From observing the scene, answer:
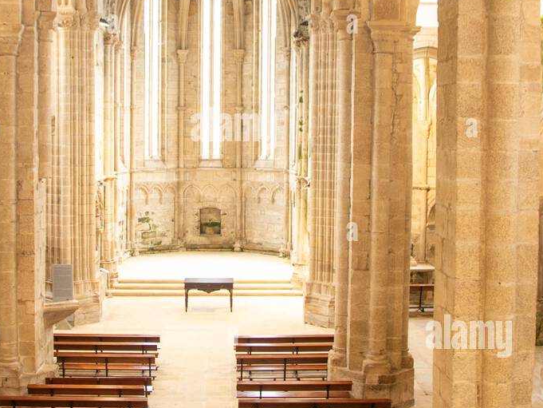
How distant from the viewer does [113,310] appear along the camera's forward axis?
19.3 m

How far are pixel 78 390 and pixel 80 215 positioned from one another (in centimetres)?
676

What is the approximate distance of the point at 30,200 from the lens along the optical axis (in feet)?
38.4

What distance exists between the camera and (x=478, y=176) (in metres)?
6.87

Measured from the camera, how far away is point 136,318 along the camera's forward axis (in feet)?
60.7

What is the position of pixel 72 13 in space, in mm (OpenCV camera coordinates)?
(-4815, -4601, 17402)

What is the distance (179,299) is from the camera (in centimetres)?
2069

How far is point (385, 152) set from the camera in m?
11.7

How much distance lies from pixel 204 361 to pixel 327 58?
7860 millimetres

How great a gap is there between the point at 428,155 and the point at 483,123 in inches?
689

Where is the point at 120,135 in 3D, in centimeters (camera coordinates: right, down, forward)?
(-509, -231, 2439)

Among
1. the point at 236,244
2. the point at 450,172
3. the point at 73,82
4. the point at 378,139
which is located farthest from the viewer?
the point at 236,244

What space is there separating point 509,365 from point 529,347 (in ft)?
0.93

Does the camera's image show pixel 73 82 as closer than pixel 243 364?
No

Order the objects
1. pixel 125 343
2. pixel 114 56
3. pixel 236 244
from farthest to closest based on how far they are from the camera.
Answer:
pixel 236 244
pixel 114 56
pixel 125 343

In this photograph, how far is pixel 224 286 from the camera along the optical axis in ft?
62.0

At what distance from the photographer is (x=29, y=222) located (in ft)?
38.5

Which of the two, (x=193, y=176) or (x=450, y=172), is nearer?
(x=450, y=172)

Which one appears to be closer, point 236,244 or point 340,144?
point 340,144

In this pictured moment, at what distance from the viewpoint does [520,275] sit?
7020 mm

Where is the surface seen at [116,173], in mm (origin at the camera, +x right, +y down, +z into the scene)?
(-4782, -934, 22358)

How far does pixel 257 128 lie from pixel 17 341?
1677 cm

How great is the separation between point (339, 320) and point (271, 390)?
76.5 inches
